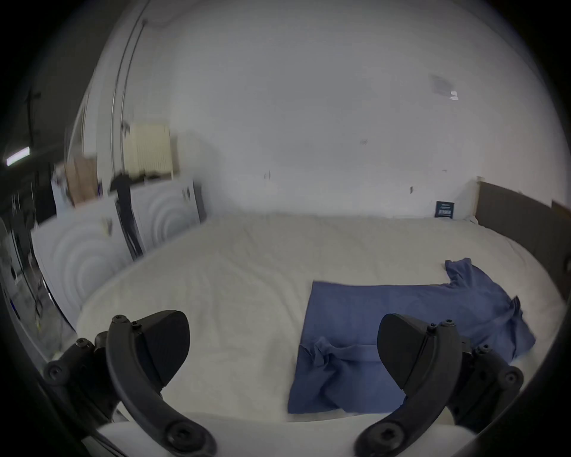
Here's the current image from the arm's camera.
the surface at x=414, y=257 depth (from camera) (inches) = 19.6
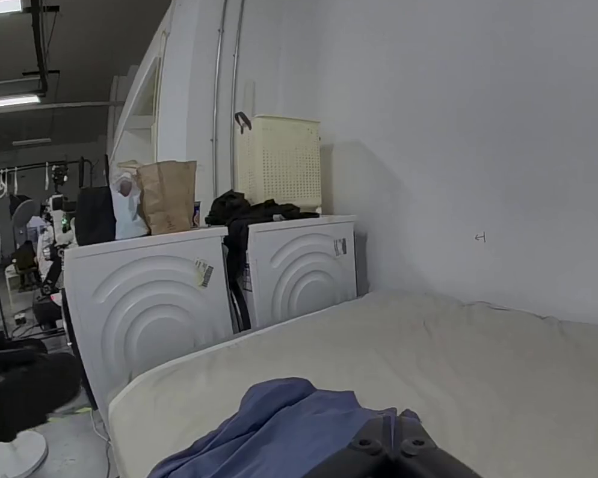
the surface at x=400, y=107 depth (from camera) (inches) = 58.1
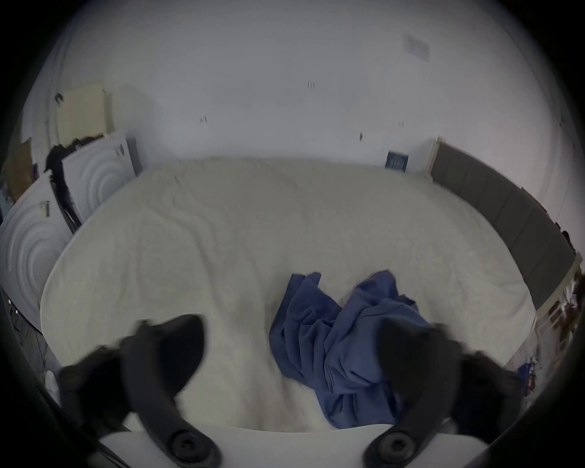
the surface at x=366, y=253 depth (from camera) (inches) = 14.9
